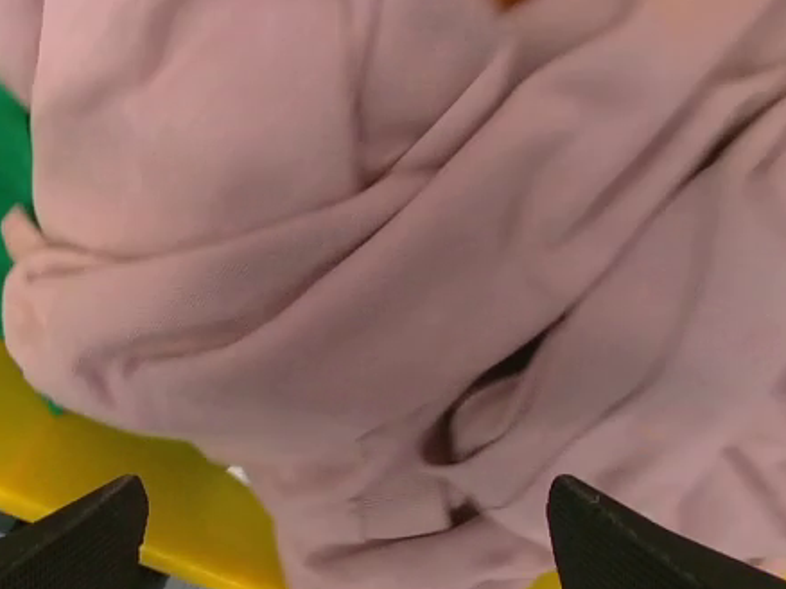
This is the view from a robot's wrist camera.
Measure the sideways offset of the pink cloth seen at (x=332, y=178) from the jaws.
left 0.2 cm
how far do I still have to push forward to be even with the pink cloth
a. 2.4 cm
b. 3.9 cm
b
